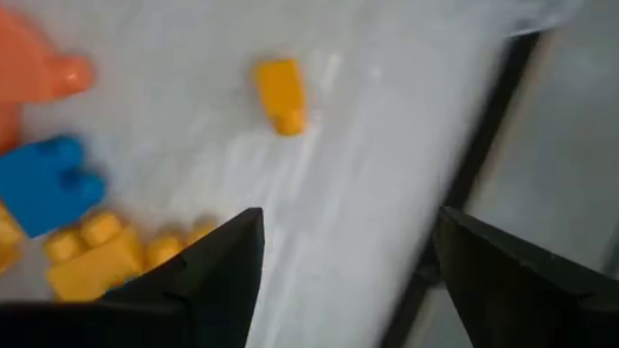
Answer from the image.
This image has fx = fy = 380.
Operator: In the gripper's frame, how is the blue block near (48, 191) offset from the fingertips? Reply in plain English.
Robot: It's 0.206 m to the left, 0.061 m down and 0.157 m forward.
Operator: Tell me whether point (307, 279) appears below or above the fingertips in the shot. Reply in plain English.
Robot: In the shot, point (307, 279) is below the fingertips.
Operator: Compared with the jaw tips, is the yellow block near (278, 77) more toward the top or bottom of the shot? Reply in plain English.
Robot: The yellow block near (278, 77) is closer to the top edge than the jaw tips.
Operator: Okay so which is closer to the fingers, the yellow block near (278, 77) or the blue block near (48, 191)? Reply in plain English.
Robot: closer: the yellow block
